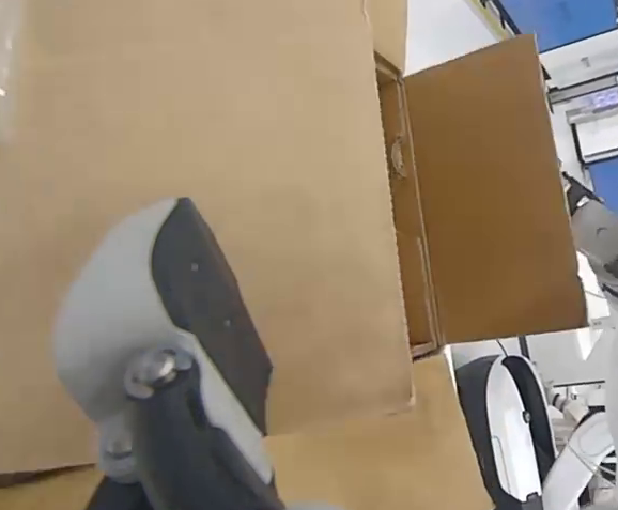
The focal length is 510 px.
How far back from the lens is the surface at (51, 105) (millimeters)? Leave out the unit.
174
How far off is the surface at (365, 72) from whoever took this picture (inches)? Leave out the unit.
6.6
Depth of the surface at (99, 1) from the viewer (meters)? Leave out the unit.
0.176
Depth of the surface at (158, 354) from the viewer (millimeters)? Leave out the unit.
87
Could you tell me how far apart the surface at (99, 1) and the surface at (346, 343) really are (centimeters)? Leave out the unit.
13.2
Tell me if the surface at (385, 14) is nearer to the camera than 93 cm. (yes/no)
yes
